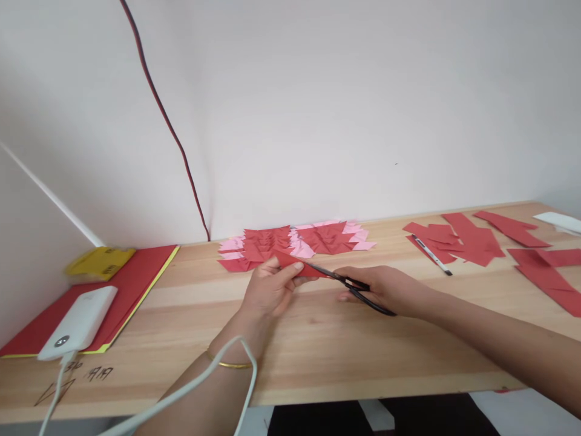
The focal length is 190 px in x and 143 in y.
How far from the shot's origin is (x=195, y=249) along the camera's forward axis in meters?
0.527

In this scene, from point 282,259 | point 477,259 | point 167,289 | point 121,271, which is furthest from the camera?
point 121,271

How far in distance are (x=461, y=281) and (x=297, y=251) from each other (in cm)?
30.8

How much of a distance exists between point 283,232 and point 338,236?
0.139m

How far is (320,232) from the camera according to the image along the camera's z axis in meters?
0.475

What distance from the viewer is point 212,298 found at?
393mm

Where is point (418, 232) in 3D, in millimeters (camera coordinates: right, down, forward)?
(302, 47, 453)

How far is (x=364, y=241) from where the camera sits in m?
0.442

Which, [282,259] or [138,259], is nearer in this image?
[282,259]

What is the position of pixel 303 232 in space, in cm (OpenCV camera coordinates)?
(3.3, 5.0, 49.1)

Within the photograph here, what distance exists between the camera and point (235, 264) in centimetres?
44.8

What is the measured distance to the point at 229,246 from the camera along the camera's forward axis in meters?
0.499

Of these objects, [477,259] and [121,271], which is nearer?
[477,259]

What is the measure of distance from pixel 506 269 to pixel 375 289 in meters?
0.285

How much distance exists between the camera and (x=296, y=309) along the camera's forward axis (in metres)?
0.336

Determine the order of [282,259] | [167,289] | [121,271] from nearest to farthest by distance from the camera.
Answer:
[282,259] → [167,289] → [121,271]

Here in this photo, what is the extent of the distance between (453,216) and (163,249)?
0.794 meters

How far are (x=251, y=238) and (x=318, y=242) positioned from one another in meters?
0.175

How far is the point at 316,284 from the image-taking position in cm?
37.5

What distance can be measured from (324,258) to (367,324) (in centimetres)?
16.8

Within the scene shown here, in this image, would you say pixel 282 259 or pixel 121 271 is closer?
pixel 282 259

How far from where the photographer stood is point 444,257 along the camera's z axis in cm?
38.0

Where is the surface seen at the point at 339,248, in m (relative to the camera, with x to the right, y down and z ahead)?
(0.112, 0.092, 0.437)
